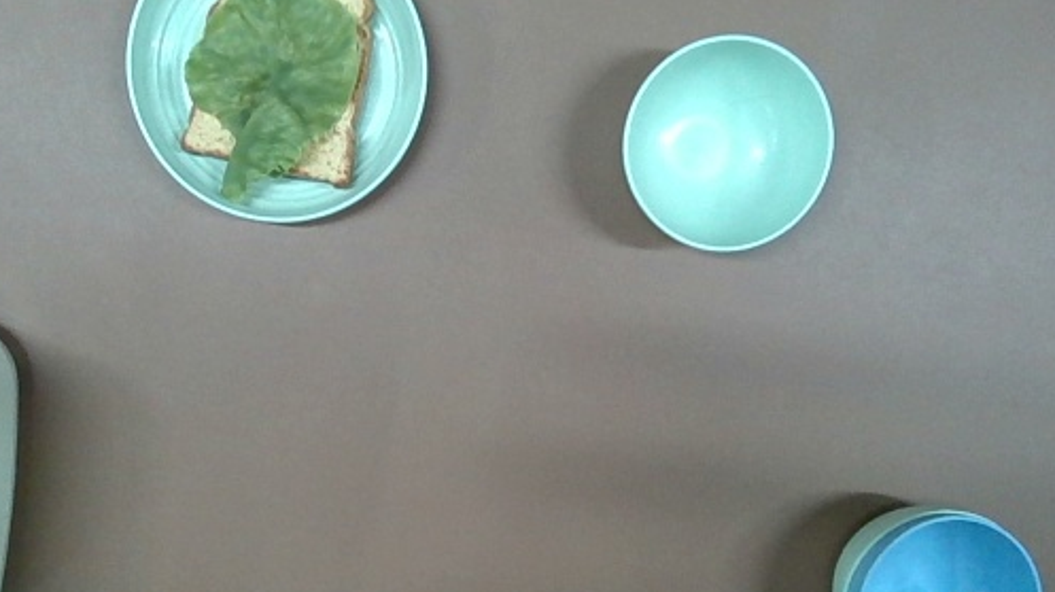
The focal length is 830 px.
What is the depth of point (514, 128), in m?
0.57
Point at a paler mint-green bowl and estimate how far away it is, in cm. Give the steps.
Pixel: (729, 134)
Edges: (651, 220), (806, 66)
Size in the image = sqrt((806 - 651)**2 + (220 - 66)**2) = 218 px
Actual size ~ 13.3 cm
Distance = focal length * actual size / size in the image = 830 * 13.3 / 218 = 50.6 cm
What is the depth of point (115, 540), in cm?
62.0
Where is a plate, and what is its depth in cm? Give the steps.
Pixel: (177, 1)
Edges: (126, 66), (427, 66)
Size in the image = 427 - 126 = 301 px
Actual size ~ 20.0 cm
Distance = focal length * actual size / size in the image = 830 * 20.0 / 301 = 55.1 cm
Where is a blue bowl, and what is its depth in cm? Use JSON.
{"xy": [937, 586], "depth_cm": 60.7}
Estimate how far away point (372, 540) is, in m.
0.62
